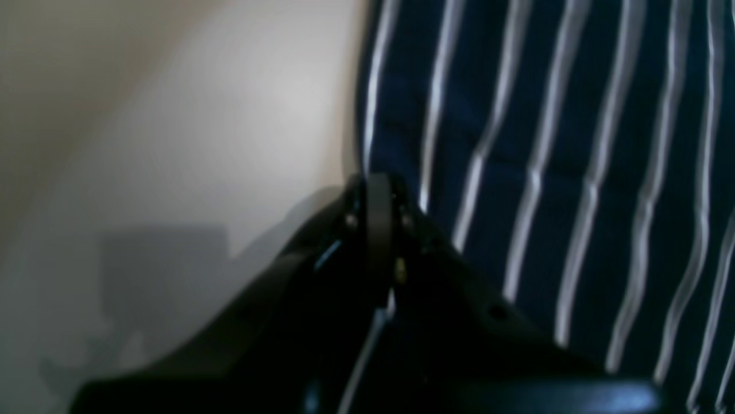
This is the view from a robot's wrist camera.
- pixel <121, 203> camera range (millimetres): 123
- depth reading for pixel <548, 153> (millimetres): 136
- sensor-to-pixel <75, 183> distance (millimetres): 122
- pixel <121, 203> to pixel <445, 92> straight line (millimetres): 139
- lens-to-pixel <554, 266> distance (millimetres): 138
- estimated depth of pixel <498, 134> (millimetres): 134
- pixel <554, 266> ↔ pixel <665, 55> distance (millimetres): 108
